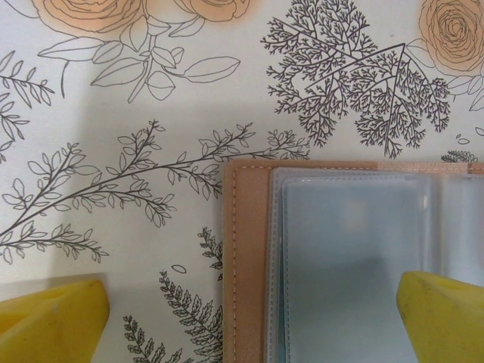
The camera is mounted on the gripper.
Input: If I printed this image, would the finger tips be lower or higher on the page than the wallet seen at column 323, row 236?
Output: lower
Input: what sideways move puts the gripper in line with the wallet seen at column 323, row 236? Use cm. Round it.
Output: right: 3 cm
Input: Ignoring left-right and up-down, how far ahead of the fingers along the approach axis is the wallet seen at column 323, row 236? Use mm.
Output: 21 mm
